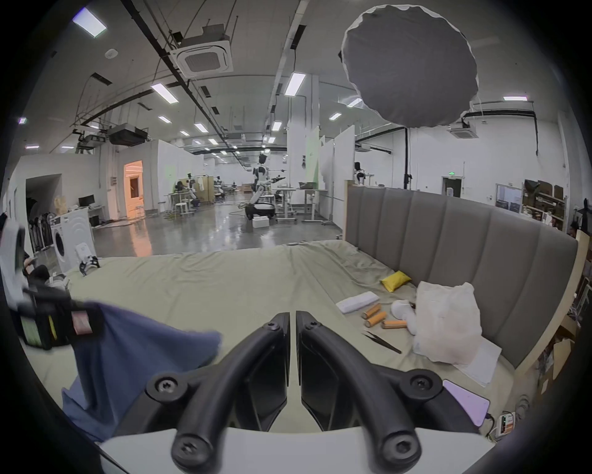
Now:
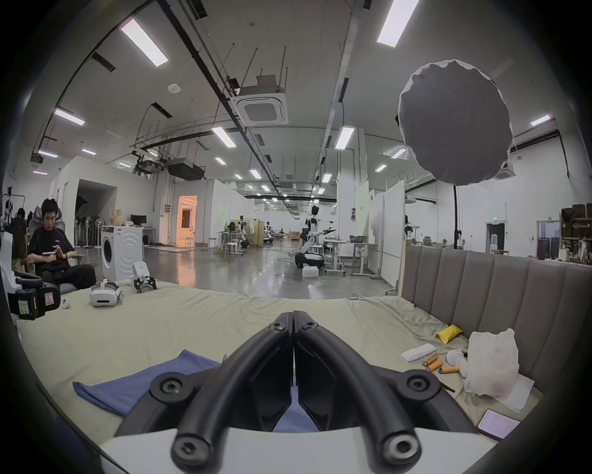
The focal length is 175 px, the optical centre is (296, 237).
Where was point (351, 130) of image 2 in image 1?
[303, 76]
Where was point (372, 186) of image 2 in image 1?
[324, 133]
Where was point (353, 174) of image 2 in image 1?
[304, 122]
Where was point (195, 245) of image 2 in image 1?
[146, 213]
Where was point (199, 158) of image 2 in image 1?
[141, 120]
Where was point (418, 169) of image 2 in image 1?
[375, 118]
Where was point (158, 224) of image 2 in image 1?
[106, 200]
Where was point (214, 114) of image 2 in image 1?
[154, 71]
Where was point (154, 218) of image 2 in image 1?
[102, 194]
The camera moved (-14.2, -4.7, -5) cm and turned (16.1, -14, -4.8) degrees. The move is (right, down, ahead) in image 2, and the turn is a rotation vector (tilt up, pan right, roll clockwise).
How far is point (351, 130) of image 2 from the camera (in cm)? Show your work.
Same point in image 1: (303, 76)
Lens distortion: too large to triangulate
Depth ≈ 352.1 cm
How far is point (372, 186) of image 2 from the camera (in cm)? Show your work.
Same point in image 1: (324, 133)
Lens distortion: too large to triangulate
Depth ≈ 713.3 cm
